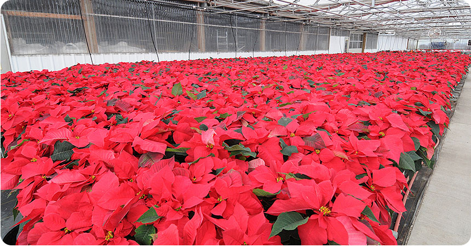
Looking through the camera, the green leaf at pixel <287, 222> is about 782 millimetres away.
